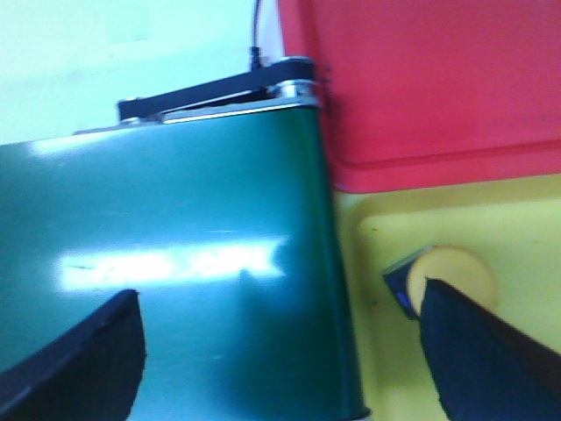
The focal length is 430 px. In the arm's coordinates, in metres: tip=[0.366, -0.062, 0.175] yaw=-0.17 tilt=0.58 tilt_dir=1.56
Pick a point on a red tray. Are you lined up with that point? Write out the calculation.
Red tray: pixel (421, 78)
Going straight down, the gripper lands at: (304, 307)
Offset right in the picture ≈ 0.078 m
Offset up in the picture ≈ 0.140 m
Picture right, in the arm's axes = (cos(yaw), sin(yaw)) = (cos(-0.17), sin(-0.17)) = (0.986, -0.169)
Picture up, in the arm's axes = (-sin(yaw), cos(yaw)) = (0.169, 0.986)
Move = offset right * picture right + offset up * picture up = 0.078 * (0.986, -0.169) + 0.140 * (0.169, 0.986) = (0.101, 0.125) m
Goal = tip + move = (0.366, -0.062) + (0.101, 0.125) = (0.467, 0.063) m
Length of the move = sqrt(0.101^2 + 0.125^2) = 0.161 m
Lined up (within 0.02 m)? 0.161 >= 0.02, so no
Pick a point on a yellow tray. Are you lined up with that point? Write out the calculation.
Yellow tray: pixel (438, 216)
Going straight down, the gripper lands at: (304, 307)
Offset right in the picture ≈ 0.082 m
Offset up in the picture ≈ 0.051 m
Picture right, in the arm's axes = (cos(yaw), sin(yaw)) = (cos(-0.17), sin(-0.17)) = (0.986, -0.169)
Picture up, in the arm's axes = (-sin(yaw), cos(yaw)) = (0.169, 0.986)
Move = offset right * picture right + offset up * picture up = 0.082 * (0.986, -0.169) + 0.051 * (0.169, 0.986) = (0.089, 0.036) m
Goal = tip + move = (0.366, -0.062) + (0.089, 0.036) = (0.455, -0.026) m
Length of the move = sqrt(0.089^2 + 0.036^2) = 0.096 m
Lined up (within 0.02 m)? 0.096 >= 0.02, so no
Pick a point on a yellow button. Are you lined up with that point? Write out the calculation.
Yellow button: pixel (448, 272)
Going straight down, the gripper lands at: (304, 307)
Offset right in the picture ≈ 0.065 m
Offset up in the picture ≈ 0.013 m
Picture right, in the arm's axes = (cos(yaw), sin(yaw)) = (cos(-0.17), sin(-0.17)) = (0.986, -0.169)
Picture up, in the arm's axes = (-sin(yaw), cos(yaw)) = (0.169, 0.986)
Move = offset right * picture right + offset up * picture up = 0.065 * (0.986, -0.169) + 0.013 * (0.169, 0.986) = (0.066, 0.002) m
Goal = tip + move = (0.366, -0.062) + (0.066, 0.002) = (0.432, -0.060) m
Length of the move = sqrt(0.066^2 + 0.002^2) = 0.066 m
Lined up (within 0.02 m)? 0.066 >= 0.02, so no
